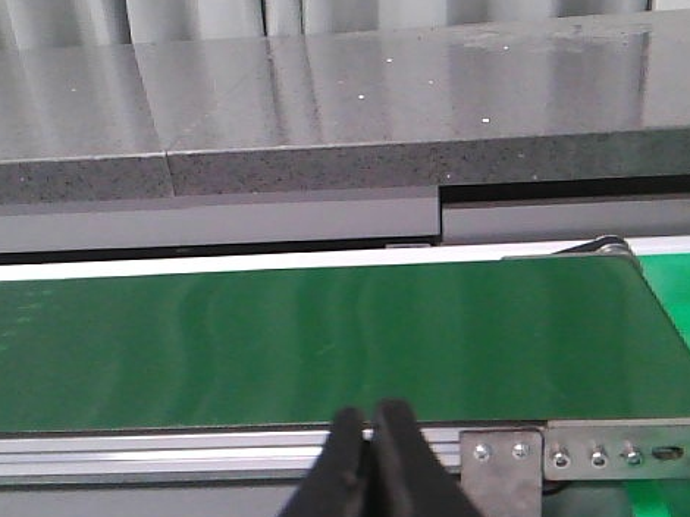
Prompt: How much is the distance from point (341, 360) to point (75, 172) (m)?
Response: Best guess: 0.354 meters.

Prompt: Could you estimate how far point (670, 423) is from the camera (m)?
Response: About 0.281 meters.

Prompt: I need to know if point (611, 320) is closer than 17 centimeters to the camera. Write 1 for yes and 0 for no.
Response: 0

